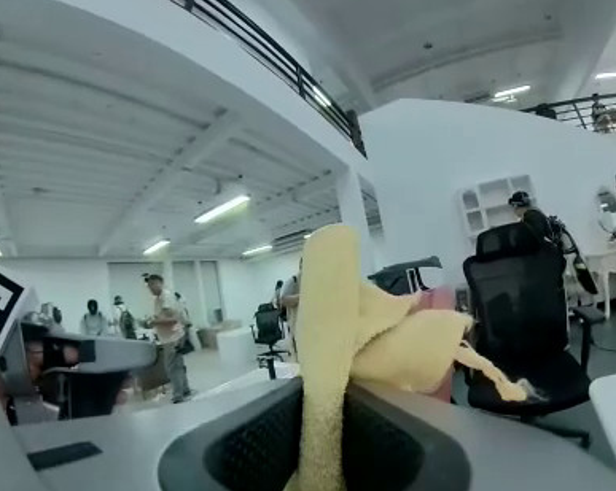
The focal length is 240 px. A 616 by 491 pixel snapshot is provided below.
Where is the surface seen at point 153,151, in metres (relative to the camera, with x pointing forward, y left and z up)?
(2.146, 1.584, 0.966)

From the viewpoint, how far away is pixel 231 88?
1.415 metres

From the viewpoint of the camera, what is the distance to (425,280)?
2.002 metres

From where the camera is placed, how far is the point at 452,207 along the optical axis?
9.578 feet

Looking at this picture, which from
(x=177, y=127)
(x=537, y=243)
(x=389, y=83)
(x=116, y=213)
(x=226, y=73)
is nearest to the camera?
(x=537, y=243)

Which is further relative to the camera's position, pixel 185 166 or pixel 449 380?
pixel 185 166

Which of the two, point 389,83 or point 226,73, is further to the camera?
point 389,83

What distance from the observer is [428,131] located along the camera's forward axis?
3.161 metres

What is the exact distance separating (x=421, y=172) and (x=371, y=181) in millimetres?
759

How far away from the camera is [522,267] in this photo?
39.18 inches

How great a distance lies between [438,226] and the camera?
3.019m

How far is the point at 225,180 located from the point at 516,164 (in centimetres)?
394.9

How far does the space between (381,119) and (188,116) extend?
2.985m

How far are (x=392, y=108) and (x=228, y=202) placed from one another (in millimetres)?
2985

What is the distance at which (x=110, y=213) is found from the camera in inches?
119.99

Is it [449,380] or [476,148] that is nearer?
[449,380]

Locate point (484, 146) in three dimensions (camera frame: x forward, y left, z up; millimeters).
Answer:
(2716, -2447, 1412)

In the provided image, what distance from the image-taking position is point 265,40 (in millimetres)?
2190

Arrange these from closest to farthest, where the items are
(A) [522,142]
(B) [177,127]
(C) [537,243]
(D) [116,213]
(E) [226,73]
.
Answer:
(C) [537,243] → (E) [226,73] → (B) [177,127] → (A) [522,142] → (D) [116,213]

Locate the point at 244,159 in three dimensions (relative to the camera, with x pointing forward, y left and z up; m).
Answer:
(2.722, 0.761, 1.022)

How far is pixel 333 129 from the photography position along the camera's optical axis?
2.637 meters

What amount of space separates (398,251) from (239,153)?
2491mm

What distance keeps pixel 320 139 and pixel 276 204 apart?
1837 millimetres
